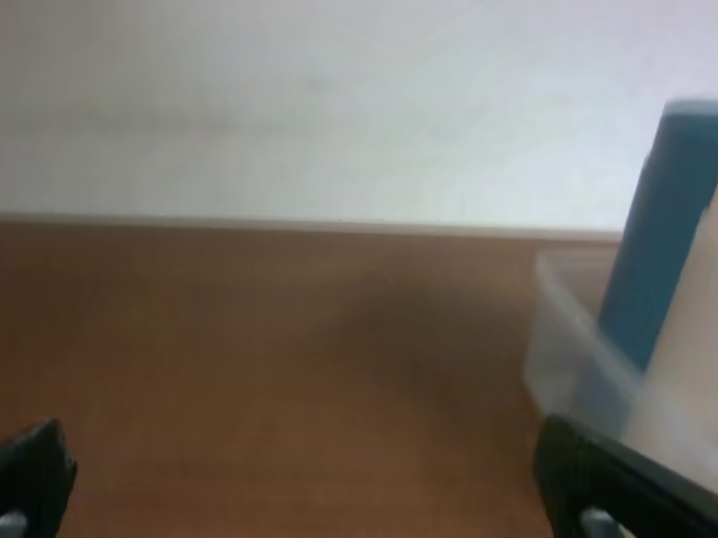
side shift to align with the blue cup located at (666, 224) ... right by 188 millimeters
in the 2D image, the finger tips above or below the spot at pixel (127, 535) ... above
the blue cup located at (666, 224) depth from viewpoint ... 252 millimeters
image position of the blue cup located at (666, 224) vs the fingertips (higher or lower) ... higher
